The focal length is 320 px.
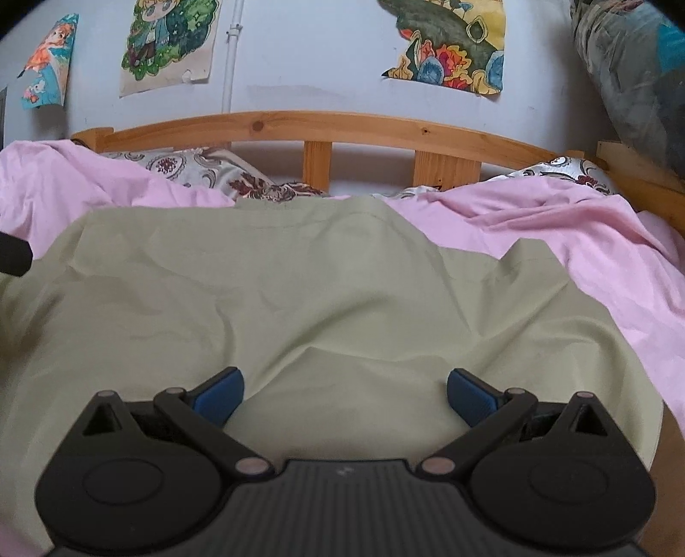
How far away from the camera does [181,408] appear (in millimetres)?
73

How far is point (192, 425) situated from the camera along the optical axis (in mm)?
66

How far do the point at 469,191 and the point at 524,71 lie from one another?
0.394 metres

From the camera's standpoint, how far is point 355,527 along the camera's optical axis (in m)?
0.040

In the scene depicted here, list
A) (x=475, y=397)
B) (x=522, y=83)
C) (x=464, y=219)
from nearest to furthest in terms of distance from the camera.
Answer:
(x=475, y=397), (x=464, y=219), (x=522, y=83)

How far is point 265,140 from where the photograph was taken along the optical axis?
482 mm

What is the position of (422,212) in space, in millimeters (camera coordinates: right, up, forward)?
(90, 106, 372)

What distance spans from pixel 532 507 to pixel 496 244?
318mm

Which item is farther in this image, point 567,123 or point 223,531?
point 567,123

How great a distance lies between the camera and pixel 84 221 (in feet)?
0.654

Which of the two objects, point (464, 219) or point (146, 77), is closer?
point (464, 219)

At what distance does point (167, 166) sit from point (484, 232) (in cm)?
47.7

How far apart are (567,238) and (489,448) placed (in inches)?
12.78

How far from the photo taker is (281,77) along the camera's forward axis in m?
0.489

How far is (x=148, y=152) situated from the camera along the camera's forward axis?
41.8 centimetres

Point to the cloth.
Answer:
[342,291]

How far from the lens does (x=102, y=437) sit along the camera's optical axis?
0.167 feet

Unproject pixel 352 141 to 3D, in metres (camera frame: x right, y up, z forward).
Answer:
(0.005, 0.262, 0.480)
